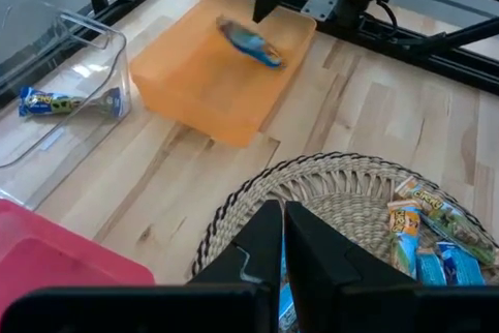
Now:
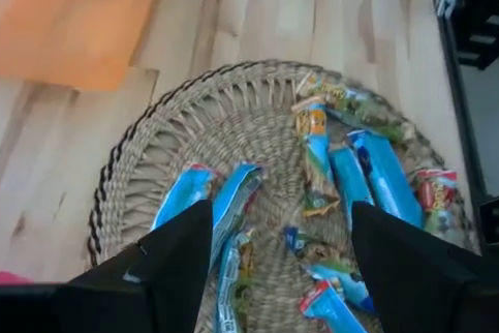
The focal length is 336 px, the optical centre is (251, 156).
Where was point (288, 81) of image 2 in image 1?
[389, 179]
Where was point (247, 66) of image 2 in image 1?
[354, 157]
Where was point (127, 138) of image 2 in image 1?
[243, 189]
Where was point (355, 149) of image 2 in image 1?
[442, 259]
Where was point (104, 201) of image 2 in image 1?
[214, 235]
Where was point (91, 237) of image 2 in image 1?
[196, 262]
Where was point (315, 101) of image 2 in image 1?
[411, 204]
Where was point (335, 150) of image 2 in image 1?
[422, 254]
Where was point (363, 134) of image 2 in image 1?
[452, 247]
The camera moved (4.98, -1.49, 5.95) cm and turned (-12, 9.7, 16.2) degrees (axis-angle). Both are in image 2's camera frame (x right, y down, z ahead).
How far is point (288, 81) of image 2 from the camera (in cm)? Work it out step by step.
In image 1: (389, 179)
Lens distortion: small
With the camera's turn undone = (389, 179) rotated by (12, -9.7, -16.2) degrees = (320, 79)
Shift in x = 320 - 288 = 32 px
Pixels from centre = 320 - 251 = 69 px
Depth = (focal length · move right - pixels from centre · move ahead) / shift = (336 · 4.98 - 69 · 5.95) / 32 = (1673.28 - 410.55) / 32 = 1262.73 / 32 = 39.5 cm
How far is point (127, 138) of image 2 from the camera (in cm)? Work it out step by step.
In image 1: (243, 189)
Lens distortion: small
With the camera's turn undone = (243, 189) rotated by (12, -9.7, -16.2) degrees = (186, 128)
Shift in x = 186 - 127 = 59 px
Pixels from centre = 186 - 251 = -65 px
Depth = (focal length · move right - pixels from centre · move ahead) / shift = (336 · 4.98 - (-65) · 5.95) / 59 = (1673.28 - (-386.75)) / 59 = 2060.03 / 59 = 34.9 cm
